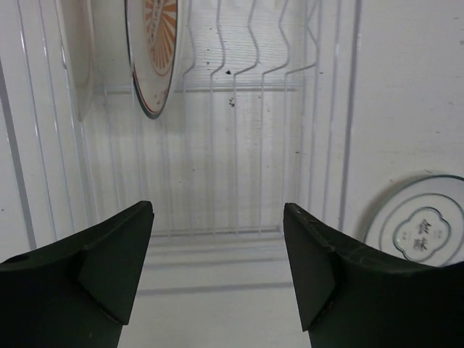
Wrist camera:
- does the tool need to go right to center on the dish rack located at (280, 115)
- Yes
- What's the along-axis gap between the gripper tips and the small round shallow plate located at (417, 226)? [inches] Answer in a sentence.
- Looking down the gripper's axis, the fingertips are behind the small round shallow plate located at (417, 226) by 5.0 in.
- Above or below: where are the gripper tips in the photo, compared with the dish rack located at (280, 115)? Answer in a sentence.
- The gripper tips appear below the dish rack located at (280, 115) in the photo.
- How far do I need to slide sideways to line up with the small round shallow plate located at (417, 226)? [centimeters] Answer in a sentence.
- Lining my fingers up with the small round shallow plate located at (417, 226) takes a sideways move of 28.6 cm to the right.
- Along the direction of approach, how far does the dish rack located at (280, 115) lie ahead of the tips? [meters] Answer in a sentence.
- The forward distance from the fingertips along the gripper's pointing direction to the dish rack located at (280, 115) is 0.212 m.
